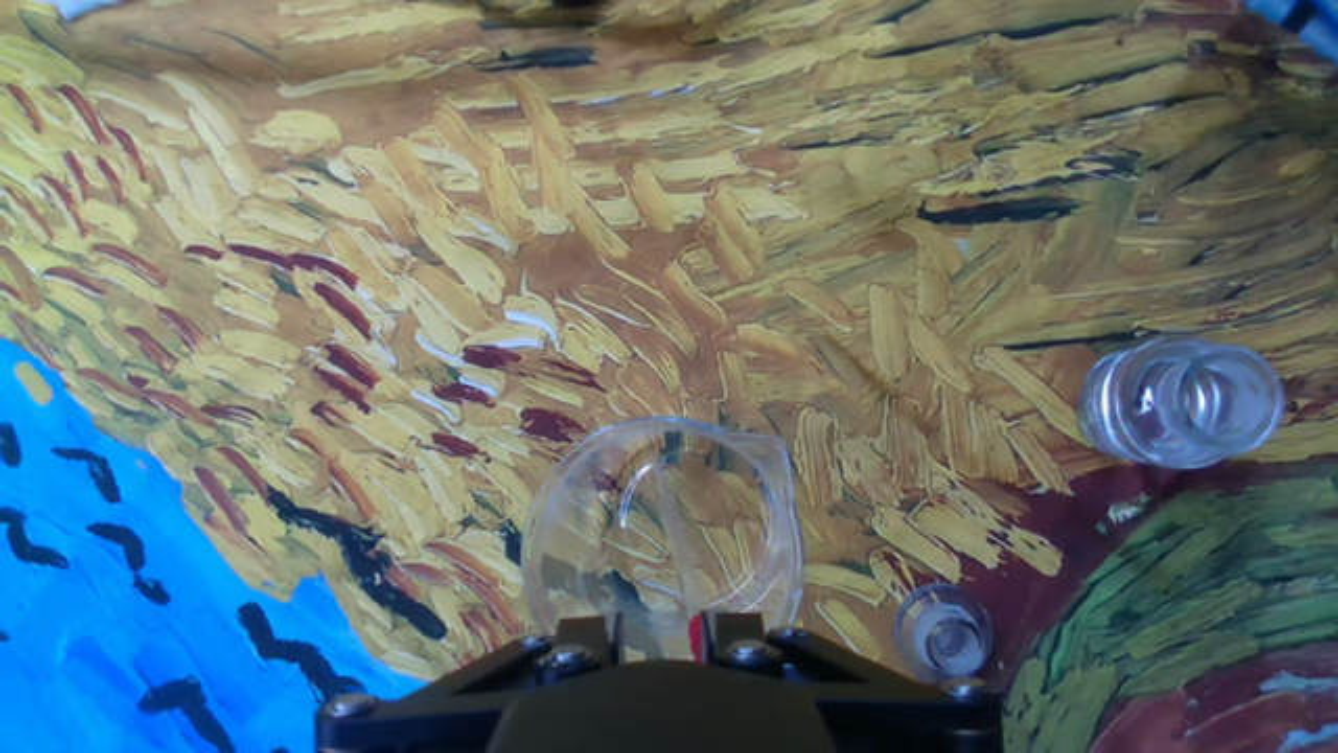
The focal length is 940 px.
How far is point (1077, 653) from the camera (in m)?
0.374
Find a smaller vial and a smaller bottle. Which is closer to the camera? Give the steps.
Smaller vial: at (941, 628), depth: about 37.6 cm
Smaller bottle: at (1182, 396), depth: about 31.5 cm
Compare the depths: 31.5 < 37.6
Closer to the camera: smaller bottle
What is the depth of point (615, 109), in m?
0.403
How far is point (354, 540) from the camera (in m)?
0.403
